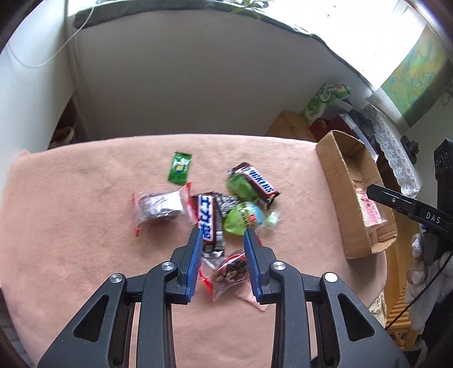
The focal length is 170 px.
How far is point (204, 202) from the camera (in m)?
0.20
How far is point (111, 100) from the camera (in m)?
0.52
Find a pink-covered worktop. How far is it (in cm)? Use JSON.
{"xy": [85, 226], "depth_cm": 16.3}
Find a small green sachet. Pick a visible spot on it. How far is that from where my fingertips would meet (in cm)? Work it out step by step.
Where the fingertips would meet: pixel (223, 233), depth ≈ 13.1 cm
Small green sachet: pixel (179, 168), depth ≈ 22.7 cm
Ahead = object depth − fingertip depth = 22.7 − 13.1 = 9.6 cm
Right of the fingertips ≈ -5.8 cm
Down from the fingertips ≈ -6.1 cm
Distance = √(ahead² + right² + down²) = √(9.6² + (-5.8)² + (-6.1)²) = 12.8 cm
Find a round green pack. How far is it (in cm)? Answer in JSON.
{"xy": [243, 218], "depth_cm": 20.9}
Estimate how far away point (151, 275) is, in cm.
6.9
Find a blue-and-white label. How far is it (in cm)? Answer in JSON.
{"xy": [206, 219], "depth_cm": 19.5}
